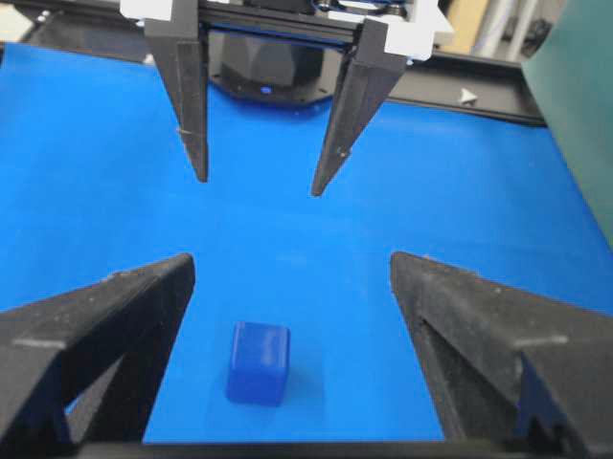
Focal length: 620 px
> Tell me the distance from the viewpoint to the spot at (x=519, y=296).
Approximately 10.9 centimeters.
> Could you estimate how much farther the spot at (x=571, y=17) is from the camera than the spot at (x=36, y=251)?
Approximately 31.4 centimeters.
> When you look at this picture and think about how far things are from the camera, which would you say is nearer, the spot at (x=329, y=431) or the spot at (x=50, y=127)?
The spot at (x=329, y=431).
> How much distance separates the camera from the spot at (x=436, y=207)?
Approximately 63.2 centimeters.
> Estimate the distance that separates the spot at (x=329, y=431) and the spot at (x=571, y=17).
Approximately 65.3 centimeters.
> How far into the scene is the spot at (x=301, y=191), counting from the camera?
Approximately 61.7 centimeters.
